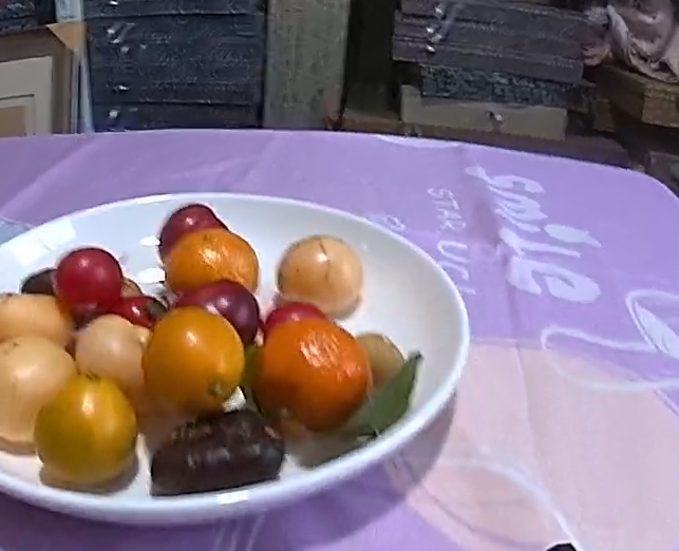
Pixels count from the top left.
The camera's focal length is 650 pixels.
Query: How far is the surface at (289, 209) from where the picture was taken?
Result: 395 millimeters.
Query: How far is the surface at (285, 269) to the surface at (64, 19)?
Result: 1245 millimeters.
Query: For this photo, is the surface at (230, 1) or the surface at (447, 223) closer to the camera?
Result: The surface at (447, 223).
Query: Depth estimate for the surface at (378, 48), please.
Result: 1410 millimeters.
